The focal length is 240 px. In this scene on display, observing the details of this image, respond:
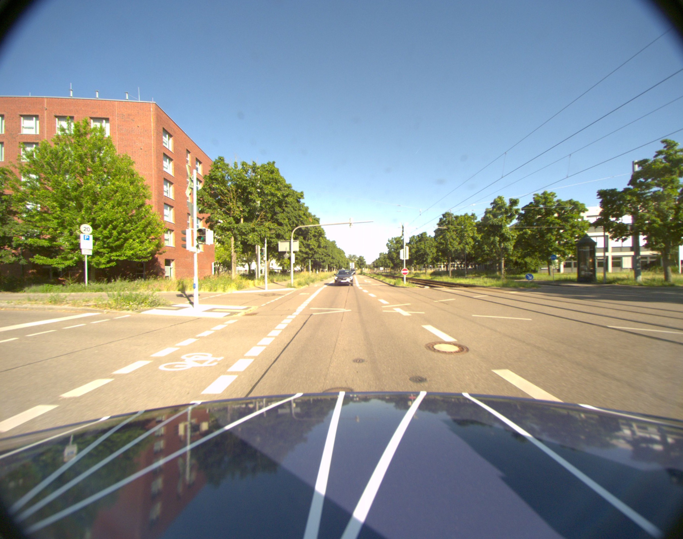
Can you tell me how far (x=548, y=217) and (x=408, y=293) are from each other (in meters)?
30.6

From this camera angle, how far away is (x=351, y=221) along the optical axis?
822 inches

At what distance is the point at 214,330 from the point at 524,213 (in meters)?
42.9

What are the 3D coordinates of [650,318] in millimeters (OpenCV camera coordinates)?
(9691, 1465, 7549)

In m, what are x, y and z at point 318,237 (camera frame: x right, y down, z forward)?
(-3.86, -5.41, 37.44)

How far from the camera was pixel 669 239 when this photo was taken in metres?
19.6

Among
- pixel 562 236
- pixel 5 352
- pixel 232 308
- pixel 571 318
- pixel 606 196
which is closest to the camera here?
pixel 5 352

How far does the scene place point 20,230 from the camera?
15.6 metres

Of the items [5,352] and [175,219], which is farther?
[175,219]

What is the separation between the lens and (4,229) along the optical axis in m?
15.6

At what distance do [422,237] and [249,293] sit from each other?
3624 centimetres

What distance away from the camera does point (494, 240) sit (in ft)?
69.9

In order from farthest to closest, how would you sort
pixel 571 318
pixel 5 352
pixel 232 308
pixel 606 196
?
pixel 606 196, pixel 232 308, pixel 571 318, pixel 5 352

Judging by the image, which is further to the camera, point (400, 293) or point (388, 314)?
point (400, 293)

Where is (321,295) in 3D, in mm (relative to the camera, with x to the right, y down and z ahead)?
(-1433, 1502, 15761)

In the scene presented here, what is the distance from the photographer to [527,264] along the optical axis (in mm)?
47560

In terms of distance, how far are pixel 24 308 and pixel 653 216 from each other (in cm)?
4137

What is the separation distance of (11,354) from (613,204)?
37.3 meters

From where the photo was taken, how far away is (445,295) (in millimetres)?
14841

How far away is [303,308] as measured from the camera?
34.3ft

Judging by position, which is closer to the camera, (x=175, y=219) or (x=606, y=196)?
(x=606, y=196)

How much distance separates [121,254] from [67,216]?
12.1 feet

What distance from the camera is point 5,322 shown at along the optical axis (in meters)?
7.31
